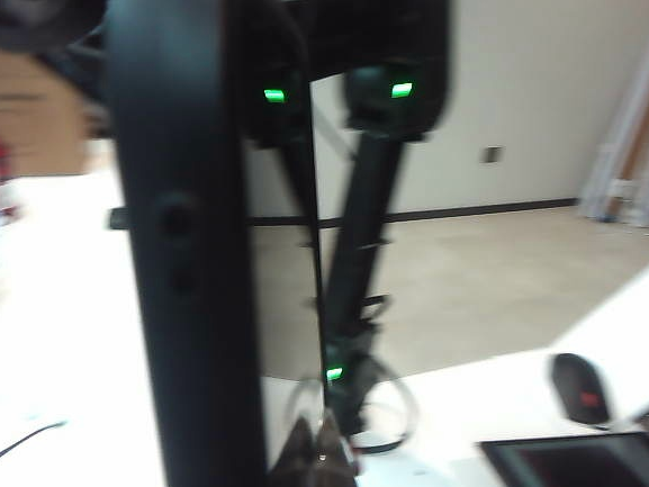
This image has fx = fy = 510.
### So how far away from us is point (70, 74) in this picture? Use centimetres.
approx. 23.1 centimetres

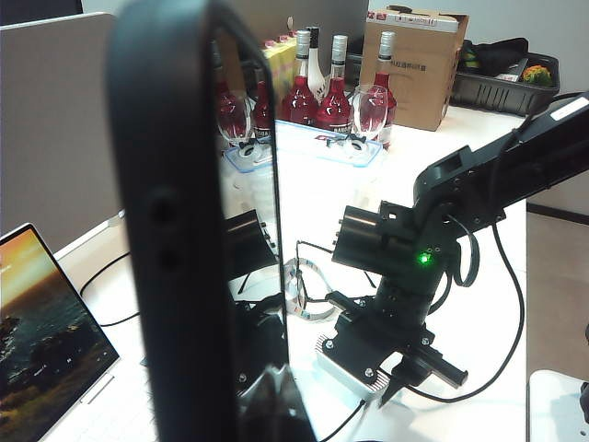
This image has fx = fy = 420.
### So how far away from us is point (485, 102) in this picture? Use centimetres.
approx. 141.0 centimetres

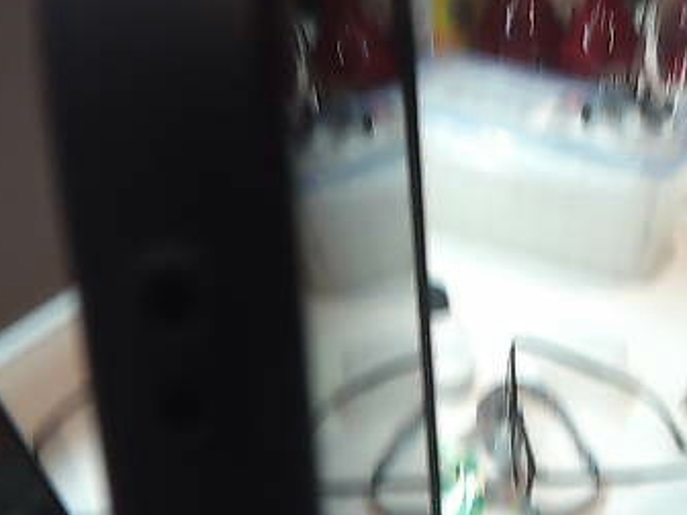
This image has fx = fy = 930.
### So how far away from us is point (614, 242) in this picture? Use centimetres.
approx. 76.9 centimetres

